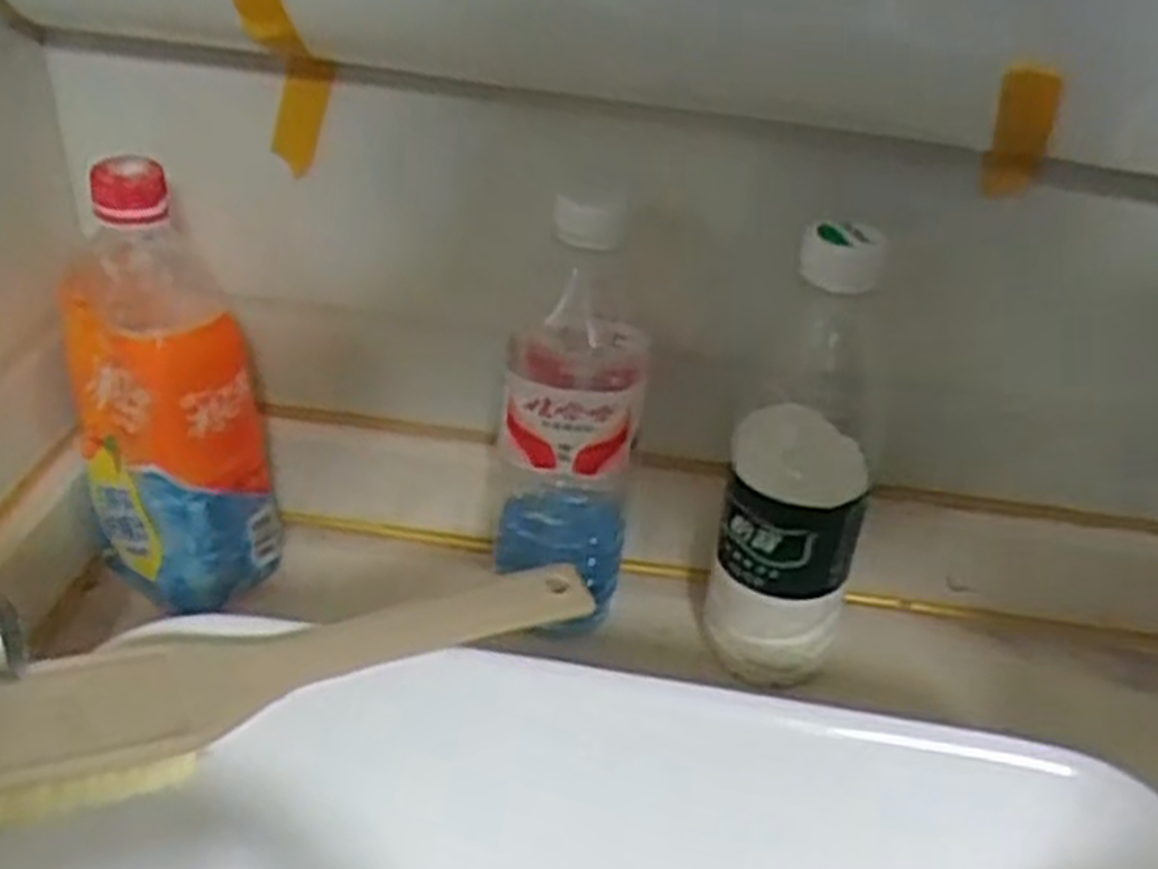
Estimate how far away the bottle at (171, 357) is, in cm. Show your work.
Endpoints: (118, 155), (211, 611)
True size: about 21.5 cm
Apparent size = sqrt((211 - 118)^2 + (611 - 155)^2) = 465 px
Focal length: about 1180 px
Depth = focal length * true size / apparent size = 1180 * 21.5 / 465 = 54.6 cm
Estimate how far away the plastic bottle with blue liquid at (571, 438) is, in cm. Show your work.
Endpoints: (604, 197), (554, 632)
True size: about 20.9 cm
Apparent size = sqrt((604 - 554)^2 + (632 - 197)^2) = 438 px
Depth = focal length * true size / apparent size = 1180 * 20.9 / 438 = 56.3 cm
